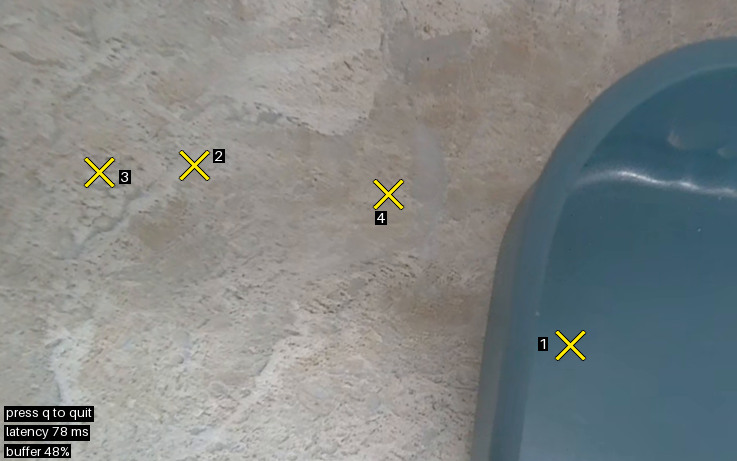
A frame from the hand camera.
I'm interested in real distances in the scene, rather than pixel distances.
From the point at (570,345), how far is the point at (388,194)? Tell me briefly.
Estimated: 6 cm.
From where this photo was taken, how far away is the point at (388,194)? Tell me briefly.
Depth: 16 cm.
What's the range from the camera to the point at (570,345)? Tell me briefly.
Estimated at 16 cm.
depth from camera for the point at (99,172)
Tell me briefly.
Maybe 16 cm.
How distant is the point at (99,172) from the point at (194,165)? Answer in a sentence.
My estimate is 2 cm.
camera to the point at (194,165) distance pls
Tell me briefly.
Approximately 16 cm.
